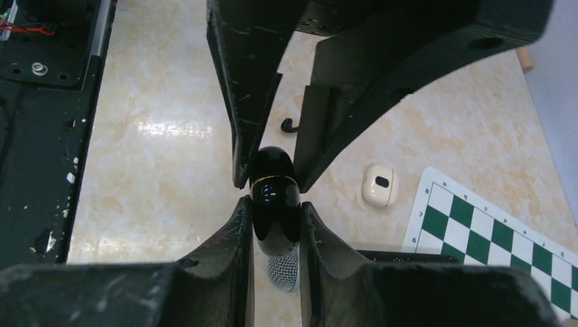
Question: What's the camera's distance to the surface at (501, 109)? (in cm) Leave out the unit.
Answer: 51.4

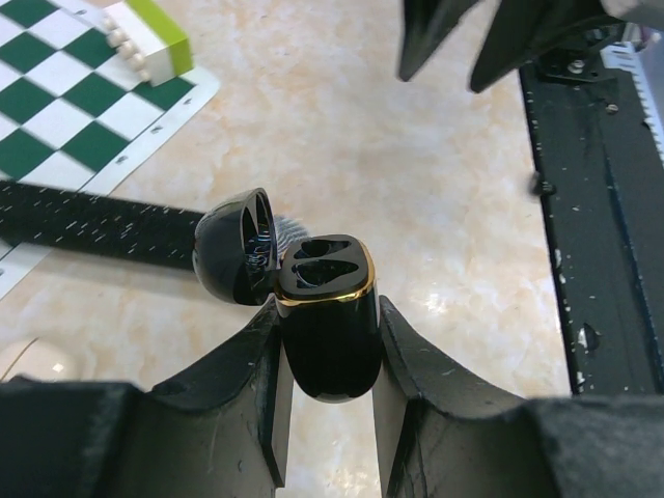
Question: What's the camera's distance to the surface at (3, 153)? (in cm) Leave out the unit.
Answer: 32.2

